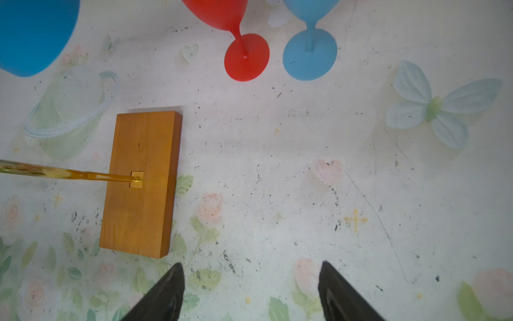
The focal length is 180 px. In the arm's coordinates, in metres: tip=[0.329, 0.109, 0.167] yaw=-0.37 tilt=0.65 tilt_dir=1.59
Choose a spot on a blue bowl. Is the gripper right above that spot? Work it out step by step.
Blue bowl: at (38, 23)
Spot straight below the gripper: (281, 225)
Error right in the picture ≈ -0.126 m
Error up in the picture ≈ 0.137 m
Picture right, in the arm's axes = (cos(yaw), sin(yaw)) = (cos(-0.37), sin(-0.37)) = (0.932, -0.362)
Picture up, in the arm's axes = (-sin(yaw), cos(yaw)) = (0.362, 0.932)
Move = error right · picture right + error up · picture up = -0.126 · (0.932, -0.362) + 0.137 · (0.362, 0.932) = (-0.068, 0.173) m
Target = tip + move = (0.329, 0.109) + (-0.068, 0.173) = (0.261, 0.282) m
Distance to move = √((-0.068)² + 0.173²) = 0.186 m
Lined up (within 0.02 m)? 0.186 ≥ 0.02, so no
